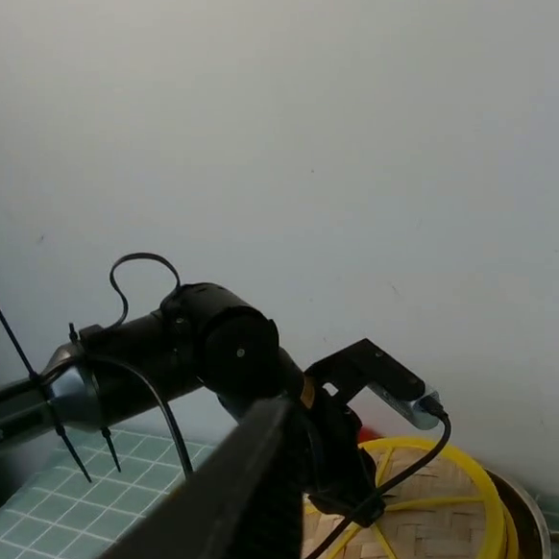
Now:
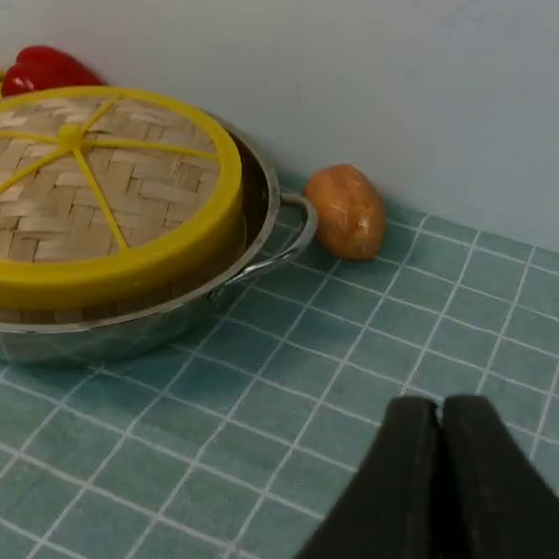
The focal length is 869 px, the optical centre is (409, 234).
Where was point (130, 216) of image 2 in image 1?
out of view
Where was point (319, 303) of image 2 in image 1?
out of view
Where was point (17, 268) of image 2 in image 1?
out of view
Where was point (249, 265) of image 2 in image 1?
out of view
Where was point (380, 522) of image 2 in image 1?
on the gripper
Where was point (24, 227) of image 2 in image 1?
out of view
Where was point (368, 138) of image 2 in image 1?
out of view
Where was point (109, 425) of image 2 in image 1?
out of view
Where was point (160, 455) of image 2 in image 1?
out of view
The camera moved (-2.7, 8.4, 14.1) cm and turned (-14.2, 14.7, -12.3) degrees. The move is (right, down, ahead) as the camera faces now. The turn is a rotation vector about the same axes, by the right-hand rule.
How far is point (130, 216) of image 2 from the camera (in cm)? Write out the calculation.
Match in image 1: out of view, so can't triangulate
Estimated depth ≈ 56.6 cm
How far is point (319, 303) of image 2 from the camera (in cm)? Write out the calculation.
Match in image 1: out of view, so can't triangulate
Estimated depth ≈ 65.7 cm
